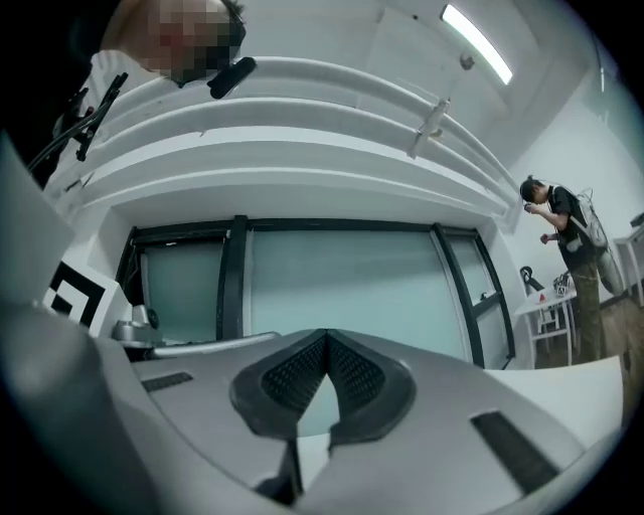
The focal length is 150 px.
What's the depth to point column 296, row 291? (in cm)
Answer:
78.0 centimeters
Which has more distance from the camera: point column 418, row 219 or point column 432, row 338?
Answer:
point column 418, row 219
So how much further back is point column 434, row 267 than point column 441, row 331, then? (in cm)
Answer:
22.3 centimeters
